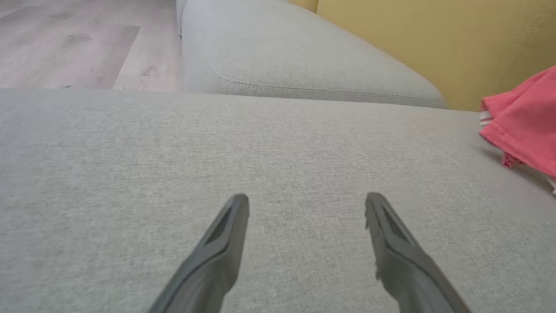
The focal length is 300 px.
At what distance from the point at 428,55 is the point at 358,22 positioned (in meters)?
0.42

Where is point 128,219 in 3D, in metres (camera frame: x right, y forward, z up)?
(-0.079, 0.162, -0.033)

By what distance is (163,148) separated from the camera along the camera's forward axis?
222mm

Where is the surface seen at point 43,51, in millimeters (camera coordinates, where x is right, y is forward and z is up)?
(-1030, 1399, 459)

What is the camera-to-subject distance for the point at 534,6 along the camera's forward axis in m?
0.54

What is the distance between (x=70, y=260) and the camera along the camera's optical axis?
13.8 cm

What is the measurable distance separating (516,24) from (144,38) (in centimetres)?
180.8

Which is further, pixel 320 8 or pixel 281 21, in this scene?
pixel 320 8

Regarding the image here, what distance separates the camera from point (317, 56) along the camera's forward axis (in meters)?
0.63

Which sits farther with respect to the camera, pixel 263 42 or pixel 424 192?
pixel 263 42

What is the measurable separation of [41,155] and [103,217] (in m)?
0.08

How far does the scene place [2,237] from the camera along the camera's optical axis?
5.65 inches

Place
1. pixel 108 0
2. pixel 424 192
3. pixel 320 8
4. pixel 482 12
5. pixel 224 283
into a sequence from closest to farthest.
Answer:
pixel 224 283 → pixel 424 192 → pixel 482 12 → pixel 320 8 → pixel 108 0

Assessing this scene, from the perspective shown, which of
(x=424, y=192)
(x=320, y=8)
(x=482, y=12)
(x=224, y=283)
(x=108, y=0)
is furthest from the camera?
(x=108, y=0)

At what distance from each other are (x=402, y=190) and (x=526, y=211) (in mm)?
111

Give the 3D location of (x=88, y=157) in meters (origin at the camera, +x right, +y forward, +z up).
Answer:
(-0.123, 0.204, -0.001)

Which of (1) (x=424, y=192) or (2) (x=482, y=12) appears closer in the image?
(1) (x=424, y=192)

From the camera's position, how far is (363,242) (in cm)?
16.8

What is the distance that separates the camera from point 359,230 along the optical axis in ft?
0.58

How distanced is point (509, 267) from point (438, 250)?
0.159 feet

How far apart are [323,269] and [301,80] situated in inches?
17.56

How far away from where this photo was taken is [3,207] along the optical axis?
0.521 feet

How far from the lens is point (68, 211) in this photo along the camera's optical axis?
161 millimetres
